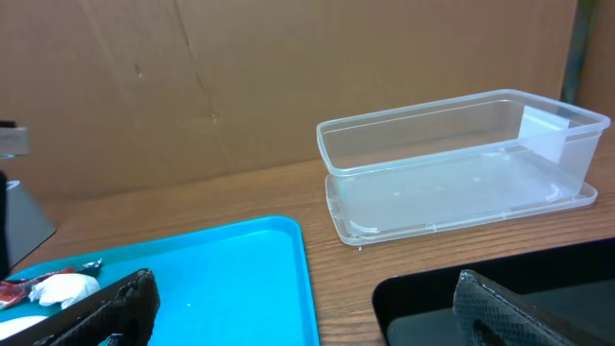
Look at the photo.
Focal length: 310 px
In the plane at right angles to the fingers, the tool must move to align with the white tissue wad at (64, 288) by 27.5 centimetres to the left and 19.7 centimetres down.
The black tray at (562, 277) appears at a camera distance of 27.7 centimetres.
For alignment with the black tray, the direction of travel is right.
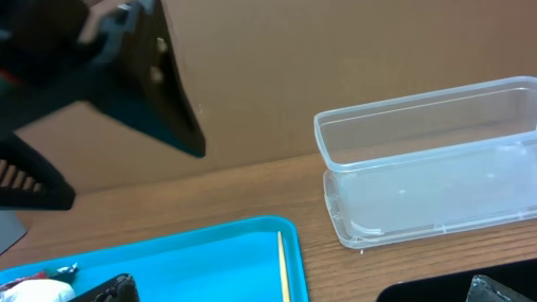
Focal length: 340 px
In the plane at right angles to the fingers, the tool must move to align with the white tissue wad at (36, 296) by 27.6 centimetres to the left and 19.7 centimetres down.
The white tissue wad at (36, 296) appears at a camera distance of 35.2 centimetres.
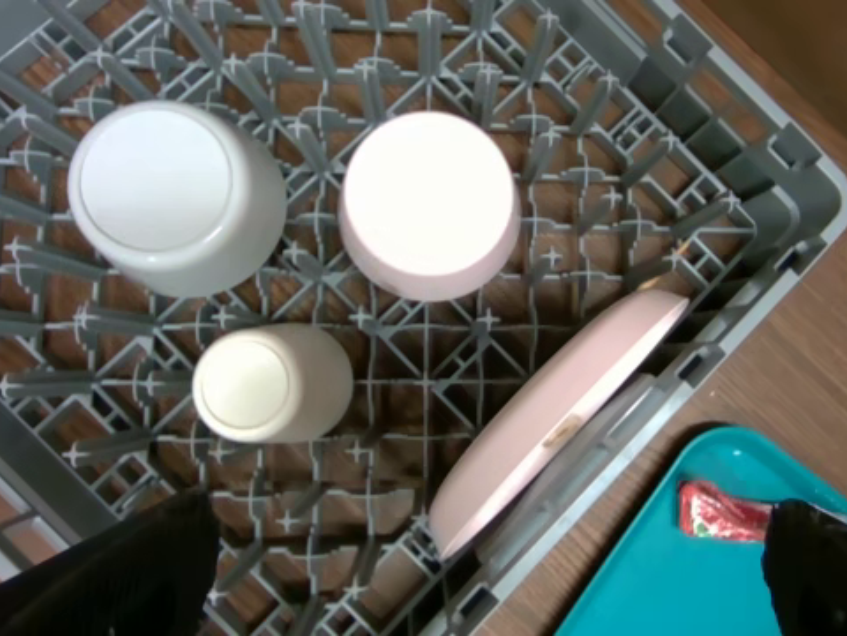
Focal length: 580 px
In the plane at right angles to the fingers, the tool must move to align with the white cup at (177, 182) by 17.5 centimetres to the left and 0.2 centimetres up.
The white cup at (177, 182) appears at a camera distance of 31.4 centimetres.
